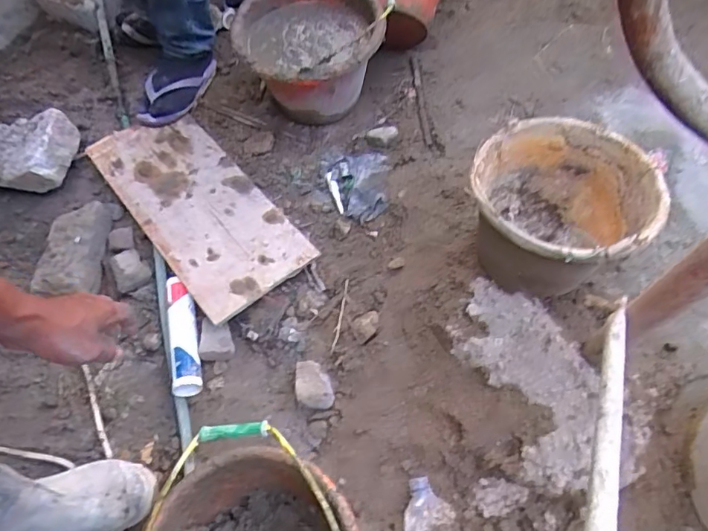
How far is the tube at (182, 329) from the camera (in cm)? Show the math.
Edges: (176, 276), (185, 397)
Physical size ~ 21.5 cm
Apparent size = sqrt((185 - 176)**2 + (397 - 276)**2) = 121 px
Focal length ~ 520 px
Distance = focal length * physical size / apparent size = 520 * 21.5 / 121 = 92.4 cm
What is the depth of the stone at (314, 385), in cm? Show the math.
Edges: (314, 361), (314, 410)
Physical size ~ 8.2 cm
Apparent size = 410 - 361 = 49 px
Distance = focal length * physical size / apparent size = 520 * 8.2 / 49 = 87.0 cm
